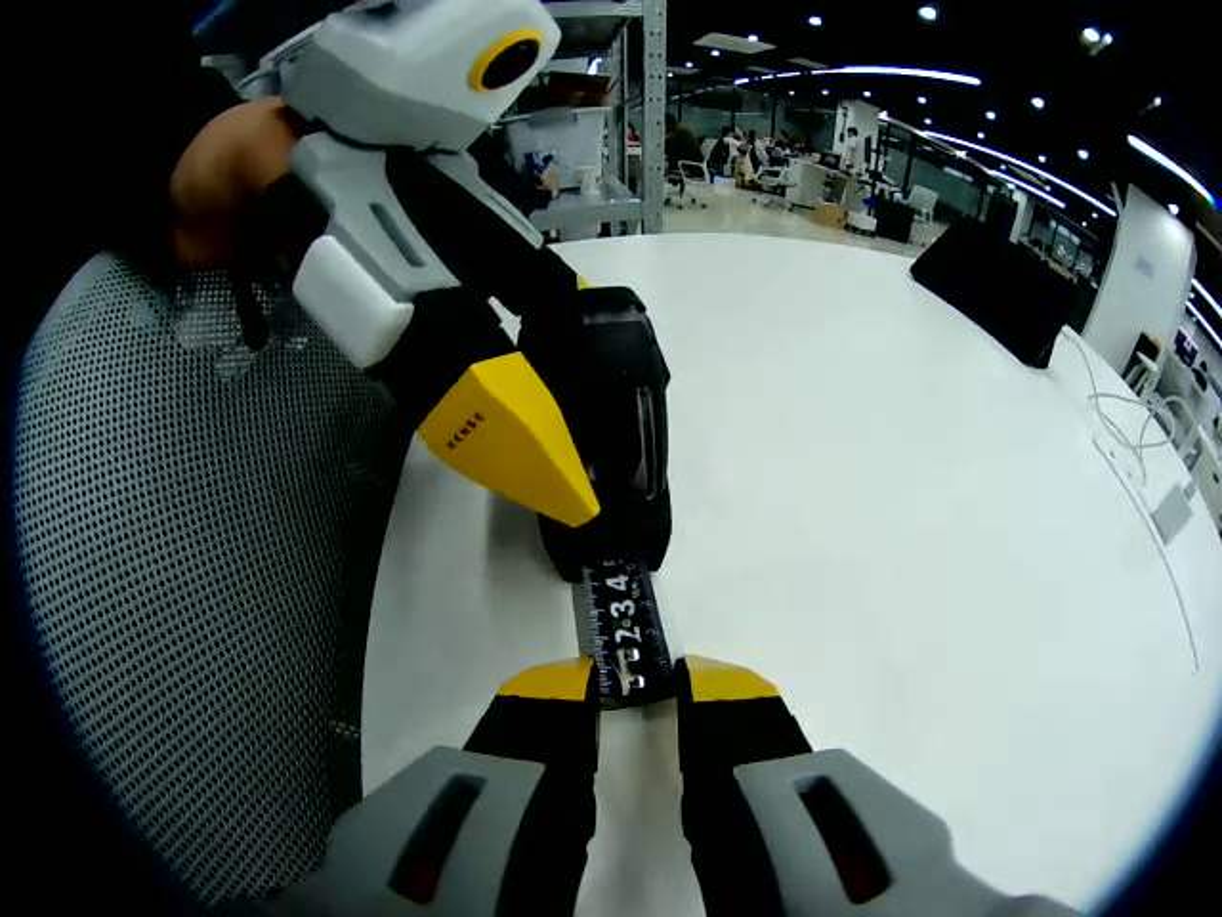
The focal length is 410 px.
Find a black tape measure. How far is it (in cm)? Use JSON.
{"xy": [631, 650], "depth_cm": 11.8}
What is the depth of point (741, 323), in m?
0.281
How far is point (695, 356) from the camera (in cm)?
24.9
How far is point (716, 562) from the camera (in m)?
0.151
